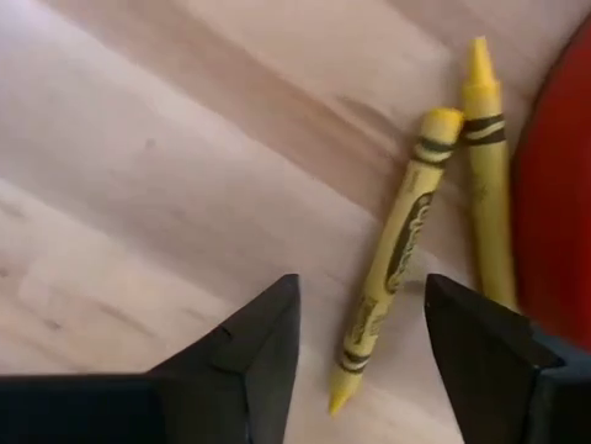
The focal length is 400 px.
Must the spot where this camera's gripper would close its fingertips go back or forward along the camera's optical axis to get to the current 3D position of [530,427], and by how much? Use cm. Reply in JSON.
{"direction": "back", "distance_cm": 5.0}

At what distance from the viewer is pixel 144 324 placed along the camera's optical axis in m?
0.123

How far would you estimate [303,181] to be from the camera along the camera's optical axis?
0.108 metres

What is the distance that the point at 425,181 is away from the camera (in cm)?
9.8

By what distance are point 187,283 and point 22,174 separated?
0.169 feet

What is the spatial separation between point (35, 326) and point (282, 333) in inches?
3.47

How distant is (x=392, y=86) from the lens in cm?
10.0

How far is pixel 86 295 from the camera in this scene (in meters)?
0.121

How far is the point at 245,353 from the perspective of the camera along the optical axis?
64mm

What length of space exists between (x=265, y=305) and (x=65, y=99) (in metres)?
0.074

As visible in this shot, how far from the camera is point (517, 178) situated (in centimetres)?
9.9

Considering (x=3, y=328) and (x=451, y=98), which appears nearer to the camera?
(x=451, y=98)

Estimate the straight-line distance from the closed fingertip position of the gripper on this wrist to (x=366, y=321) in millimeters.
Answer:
10

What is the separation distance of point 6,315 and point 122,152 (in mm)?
62

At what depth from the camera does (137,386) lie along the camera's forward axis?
3.5 cm

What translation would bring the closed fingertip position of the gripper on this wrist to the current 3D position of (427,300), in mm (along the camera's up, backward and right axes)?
(-2, 6, 14)

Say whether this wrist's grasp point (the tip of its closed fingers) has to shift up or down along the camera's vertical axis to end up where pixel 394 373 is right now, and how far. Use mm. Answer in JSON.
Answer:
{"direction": "down", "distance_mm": 29}

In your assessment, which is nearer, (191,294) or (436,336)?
(436,336)

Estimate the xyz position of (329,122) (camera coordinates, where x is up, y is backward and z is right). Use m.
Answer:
(0.026, -0.103, 0.009)

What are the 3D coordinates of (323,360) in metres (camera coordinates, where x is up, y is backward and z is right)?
(-0.043, -0.123, 0.009)

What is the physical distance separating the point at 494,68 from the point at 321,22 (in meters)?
0.045

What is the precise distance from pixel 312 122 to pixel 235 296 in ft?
0.178

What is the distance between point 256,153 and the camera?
0.107 metres

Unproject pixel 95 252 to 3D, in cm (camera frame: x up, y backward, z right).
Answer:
(-0.8, -11.7, -5.6)
